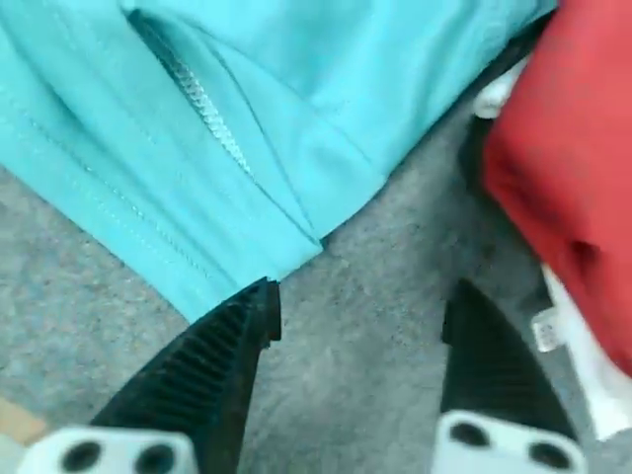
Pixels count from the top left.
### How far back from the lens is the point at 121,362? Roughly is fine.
170 millimetres

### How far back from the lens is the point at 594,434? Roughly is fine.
253 millimetres

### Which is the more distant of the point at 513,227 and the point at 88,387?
The point at 513,227

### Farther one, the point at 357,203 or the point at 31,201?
The point at 357,203

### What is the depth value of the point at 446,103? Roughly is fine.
169 millimetres

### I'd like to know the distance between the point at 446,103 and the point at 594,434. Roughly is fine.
214 millimetres

